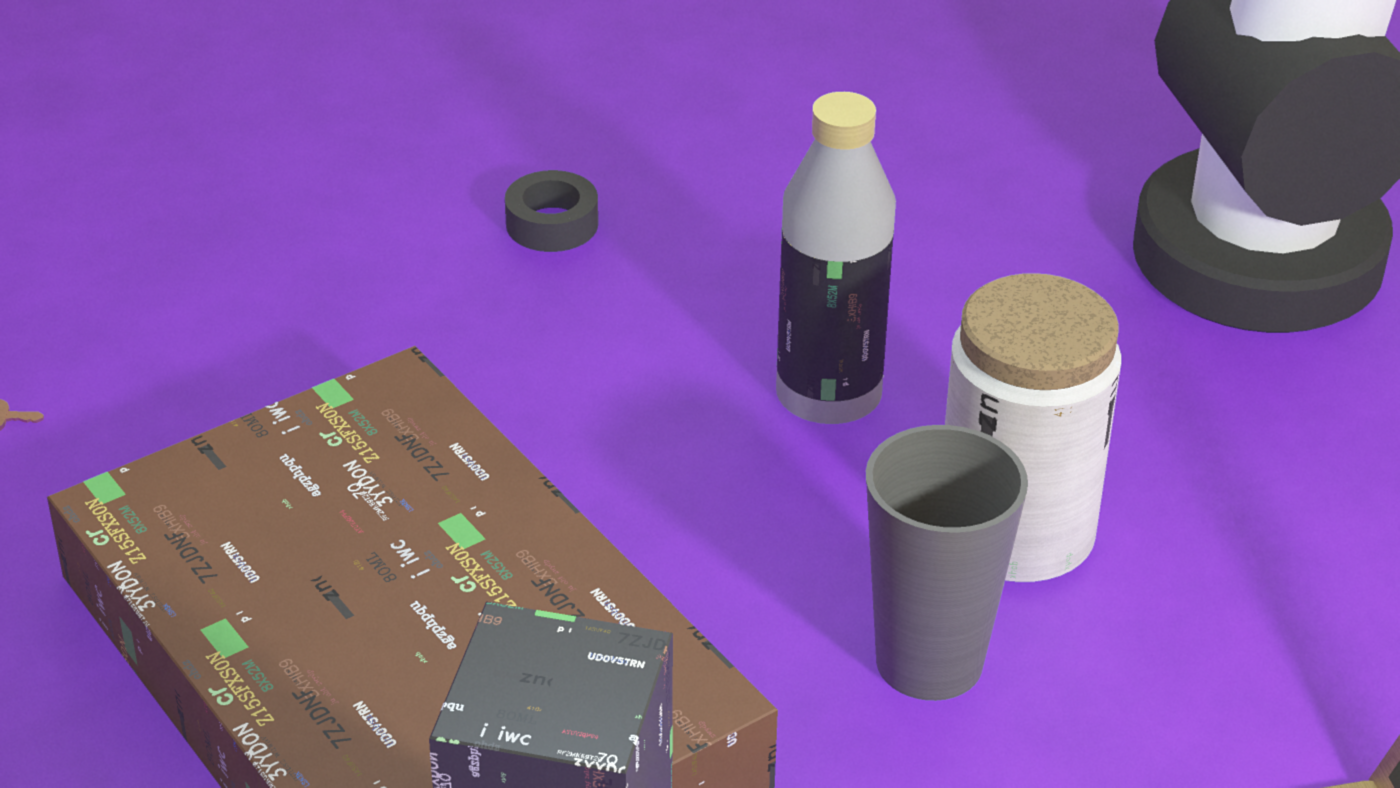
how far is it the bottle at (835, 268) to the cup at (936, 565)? 205 mm
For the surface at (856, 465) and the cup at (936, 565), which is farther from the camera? The surface at (856, 465)
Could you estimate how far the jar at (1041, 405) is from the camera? 1167 mm
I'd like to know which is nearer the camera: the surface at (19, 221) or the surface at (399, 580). The surface at (399, 580)
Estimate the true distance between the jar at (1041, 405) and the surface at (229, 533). 372 mm
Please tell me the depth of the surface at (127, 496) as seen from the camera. 1206 mm
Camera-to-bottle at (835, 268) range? 1269 mm
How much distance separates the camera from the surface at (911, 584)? 1133 mm
